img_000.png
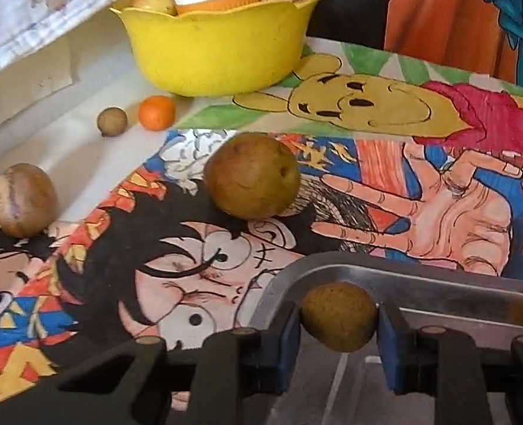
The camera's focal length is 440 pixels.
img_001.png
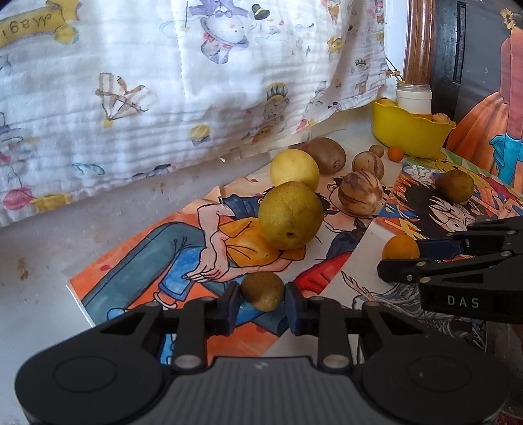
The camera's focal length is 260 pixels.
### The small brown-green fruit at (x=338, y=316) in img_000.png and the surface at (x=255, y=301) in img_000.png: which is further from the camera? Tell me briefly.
Looks like the surface at (x=255, y=301) in img_000.png.

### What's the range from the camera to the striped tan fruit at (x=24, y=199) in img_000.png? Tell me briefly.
Roughly 254 millimeters from the viewpoint.

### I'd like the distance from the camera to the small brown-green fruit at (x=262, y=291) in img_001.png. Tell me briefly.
144 millimeters.

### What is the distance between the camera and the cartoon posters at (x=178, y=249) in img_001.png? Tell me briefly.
Maybe 198 millimeters.

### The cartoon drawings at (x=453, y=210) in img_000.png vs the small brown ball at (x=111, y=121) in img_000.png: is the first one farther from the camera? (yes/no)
no

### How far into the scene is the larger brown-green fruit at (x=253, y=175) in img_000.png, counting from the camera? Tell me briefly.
Maybe 244 millimeters.

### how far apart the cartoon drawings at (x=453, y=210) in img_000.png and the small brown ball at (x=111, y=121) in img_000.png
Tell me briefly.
approx 284 millimeters

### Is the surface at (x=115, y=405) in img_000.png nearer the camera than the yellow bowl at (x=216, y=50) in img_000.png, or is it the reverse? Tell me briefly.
The surface at (x=115, y=405) in img_000.png is in front.

